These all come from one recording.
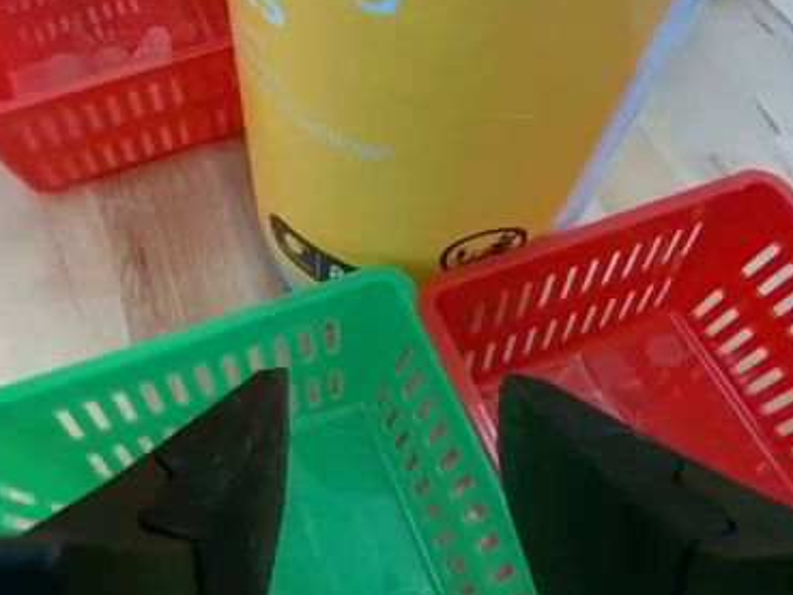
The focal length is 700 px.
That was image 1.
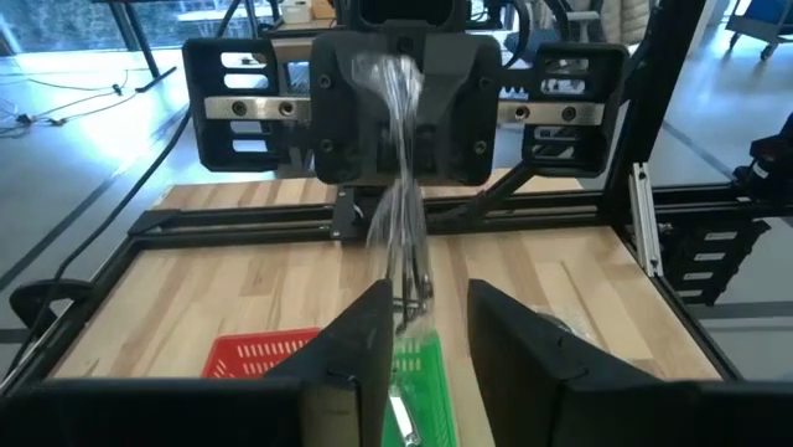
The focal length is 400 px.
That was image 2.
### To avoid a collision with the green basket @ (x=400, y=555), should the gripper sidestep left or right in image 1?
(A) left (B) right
A

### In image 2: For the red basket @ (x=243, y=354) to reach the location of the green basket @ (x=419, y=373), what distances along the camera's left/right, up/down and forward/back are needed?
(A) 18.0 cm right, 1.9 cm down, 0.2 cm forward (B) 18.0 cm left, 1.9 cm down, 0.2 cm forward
A

